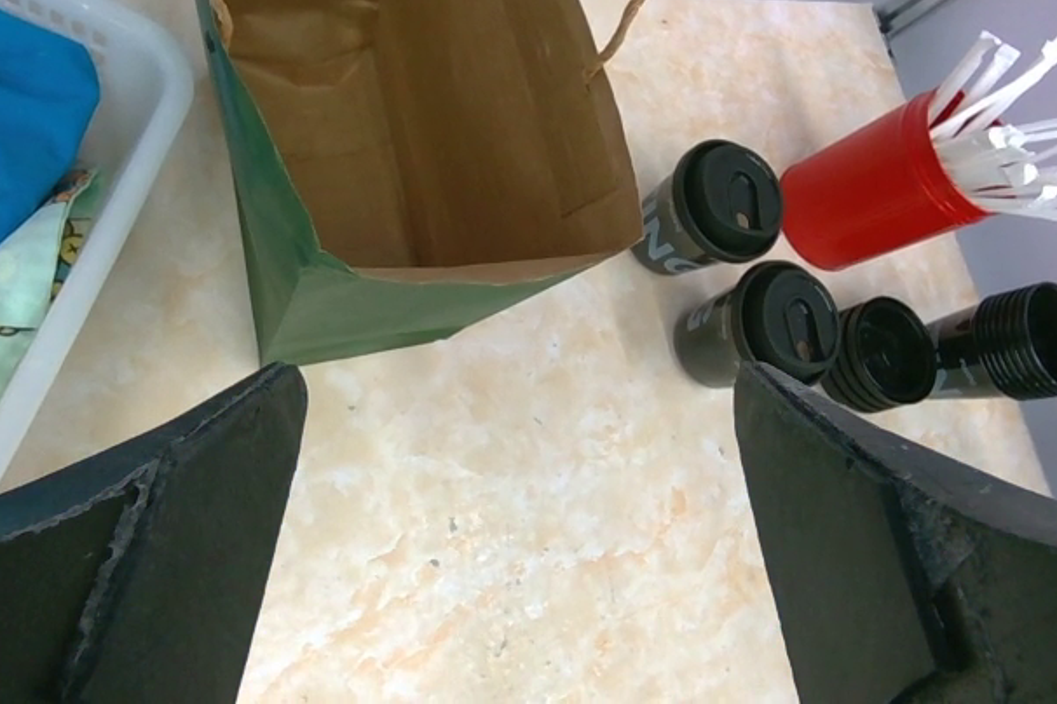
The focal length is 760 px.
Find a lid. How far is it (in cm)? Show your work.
Pixel: (733, 190)
Endpoints: (695, 148), (770, 244)
Size in the image = sqrt((770 - 695)^2 + (244 - 148)^2) = 122 px
Physical size ≈ 8.3 cm
Distance from the camera = focal length * physical size / size in the image = 760 * 8.3 / 122 = 51.7 cm
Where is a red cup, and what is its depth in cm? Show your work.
Pixel: (871, 197)
Endpoints: (845, 136), (897, 248)
Size in the image = sqrt((897 - 845)^2 + (248 - 136)^2) = 123 px
Physical size ≈ 10.1 cm
Distance from the camera = focal length * physical size / size in the image = 760 * 10.1 / 123 = 62.4 cm
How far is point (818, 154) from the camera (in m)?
0.655
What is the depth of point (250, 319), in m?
0.461
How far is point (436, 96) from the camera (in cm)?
40.3
